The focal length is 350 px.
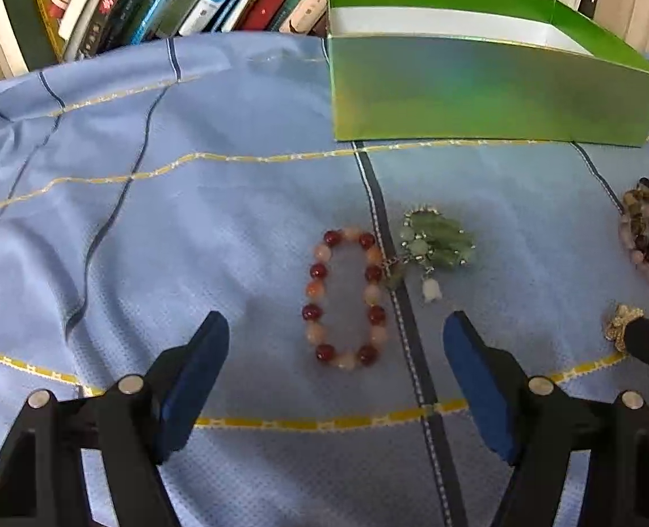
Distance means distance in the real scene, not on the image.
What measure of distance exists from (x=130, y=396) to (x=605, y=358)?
7.19 inches

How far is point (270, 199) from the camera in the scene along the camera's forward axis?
0.19 m

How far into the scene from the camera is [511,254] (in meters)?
0.16

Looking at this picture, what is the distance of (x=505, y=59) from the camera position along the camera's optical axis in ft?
0.51

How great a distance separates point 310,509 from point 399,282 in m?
0.10

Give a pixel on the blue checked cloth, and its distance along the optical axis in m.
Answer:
[107,215], 0.193 m

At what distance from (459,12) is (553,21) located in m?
0.13

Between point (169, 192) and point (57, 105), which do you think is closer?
point (169, 192)

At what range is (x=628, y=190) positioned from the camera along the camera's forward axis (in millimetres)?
174

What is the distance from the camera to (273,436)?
120mm

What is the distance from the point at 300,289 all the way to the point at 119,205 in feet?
0.46

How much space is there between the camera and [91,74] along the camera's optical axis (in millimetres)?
279

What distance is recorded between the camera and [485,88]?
0.573 feet

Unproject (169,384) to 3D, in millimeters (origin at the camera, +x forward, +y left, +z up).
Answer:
(75, 37, -30)

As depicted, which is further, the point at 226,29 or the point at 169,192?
the point at 226,29

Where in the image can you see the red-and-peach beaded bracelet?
(345,298)

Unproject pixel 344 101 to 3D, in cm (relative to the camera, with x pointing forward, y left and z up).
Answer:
(18.9, -1.1, 9.4)

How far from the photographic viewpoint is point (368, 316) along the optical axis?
147 mm

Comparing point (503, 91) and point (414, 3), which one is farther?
point (414, 3)
